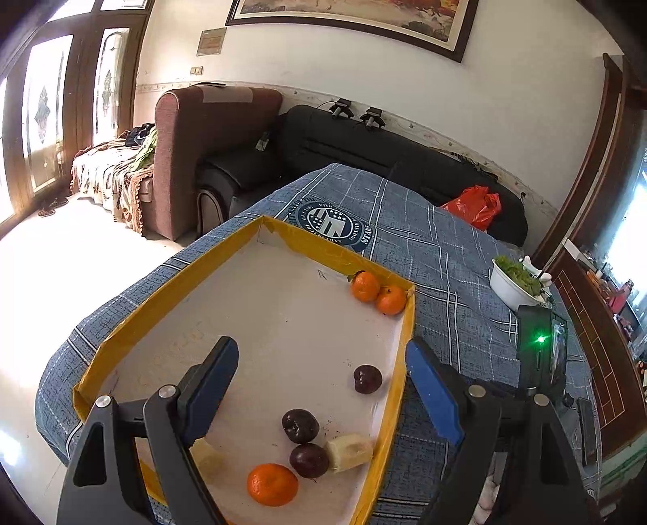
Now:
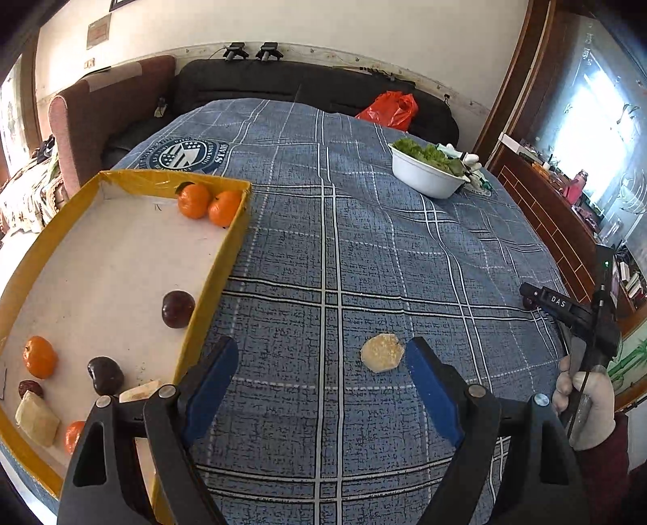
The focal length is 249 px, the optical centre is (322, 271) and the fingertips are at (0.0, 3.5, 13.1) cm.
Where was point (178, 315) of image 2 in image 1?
[369, 385]
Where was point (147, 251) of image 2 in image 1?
[322, 317]
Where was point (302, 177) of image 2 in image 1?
[434, 281]
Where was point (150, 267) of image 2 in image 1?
[328, 333]
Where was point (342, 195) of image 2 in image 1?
[461, 303]
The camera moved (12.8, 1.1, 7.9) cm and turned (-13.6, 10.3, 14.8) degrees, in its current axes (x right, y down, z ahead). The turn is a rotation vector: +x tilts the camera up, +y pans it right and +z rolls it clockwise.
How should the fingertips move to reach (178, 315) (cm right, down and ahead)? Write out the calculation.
Same point in image 1: (369, 385)
Lens distortion: too large to triangulate
Depth ≈ 15.6 cm
Right of the camera ≈ -10.4 cm
Down from the camera ≈ 3.1 cm
From the fingertips = (right, down, depth) − fingertips = (-10.4, 3.1, 15.6) − (0.0, 3.5, 13.1) = (-10.4, -0.4, 2.5) cm
Would the fingertips close on that exact spot? no
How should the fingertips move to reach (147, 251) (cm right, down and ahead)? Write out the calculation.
Same point in image 1: (322, 317)
Lens distortion: too large to triangulate
Depth ≈ 20.3 cm
Right of the camera ≈ -17.4 cm
Down from the camera ≈ -2.0 cm
From the fingertips = (right, down, depth) − fingertips = (-17.4, -2.0, 20.3) − (0.0, 3.5, 13.1) = (-17.4, -5.5, 7.2) cm
Would the fingertips close on that exact spot? no
